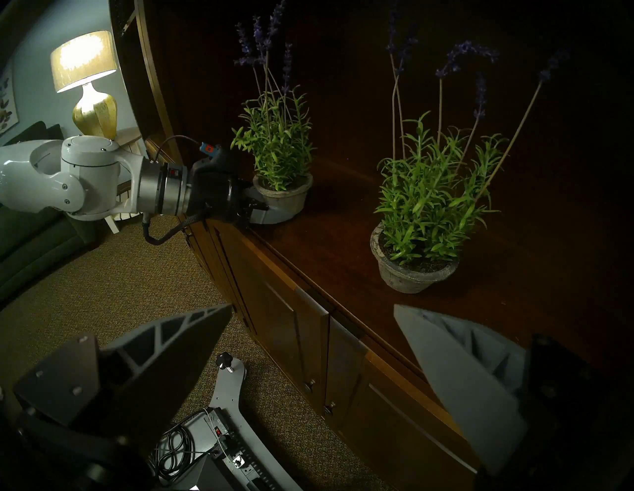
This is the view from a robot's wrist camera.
The counter at (342, 254) is how far from the camera, in mm? Answer: Roughly 350 mm
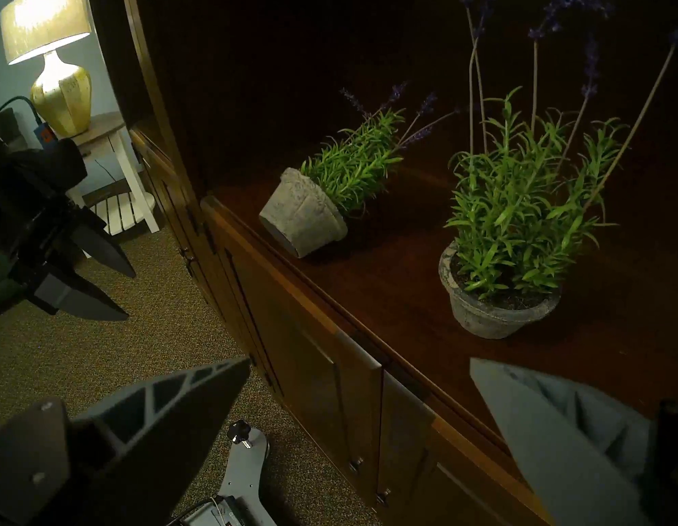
The toppled fake plant at (331, 194) is how far from the camera, in mm? Answer: Roughly 349 mm
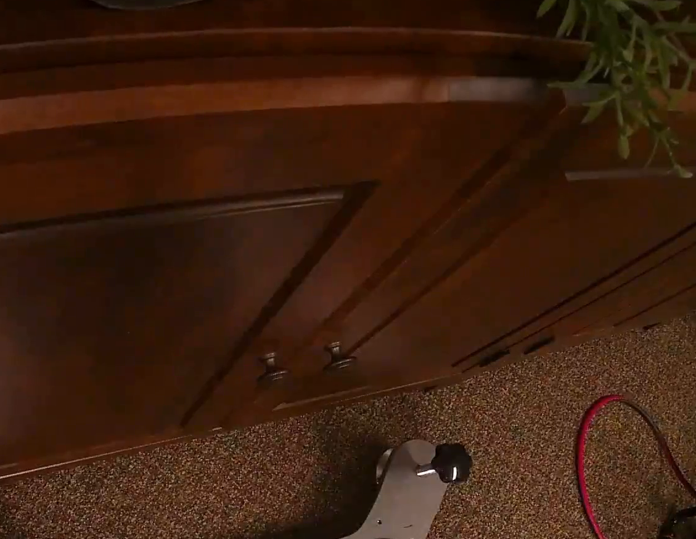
The point at (544, 138) is how far from the camera, in mm? Answer: Roughly 321 mm
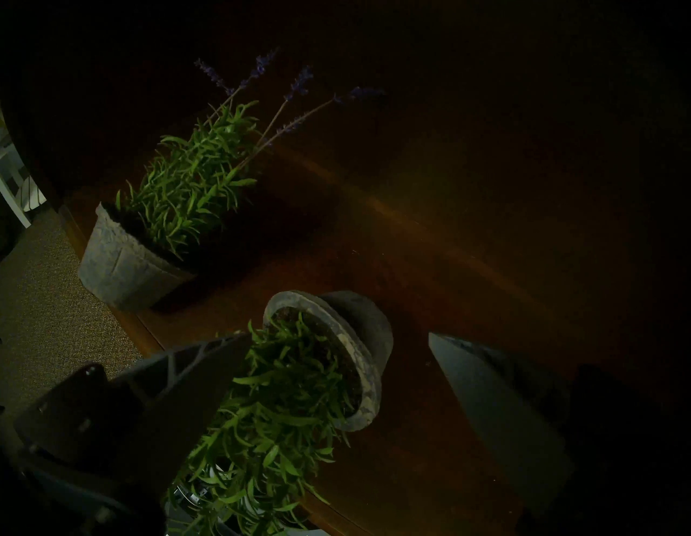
The upright plant at (179, 195) is how far from the camera, in mm? Answer: Roughly 182 mm
